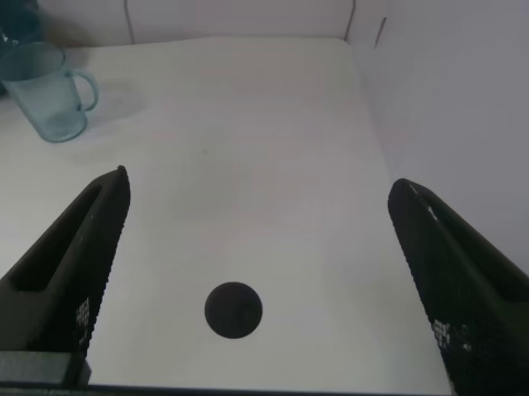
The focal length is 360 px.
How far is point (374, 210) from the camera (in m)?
0.44
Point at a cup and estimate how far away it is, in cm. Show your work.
Position in the image: (50, 113)
Opposite edges: (21, 109), (75, 70)
Span in pixels = √((75 - 21)² + (109 - 70)²) = 67 px
Actual span ≈ 8.5 cm
Depth = focal length · actual span / span in pixels = 360 · 8.5 / 67 = 45.7 cm
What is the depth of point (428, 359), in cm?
33.8
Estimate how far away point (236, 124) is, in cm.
52.5
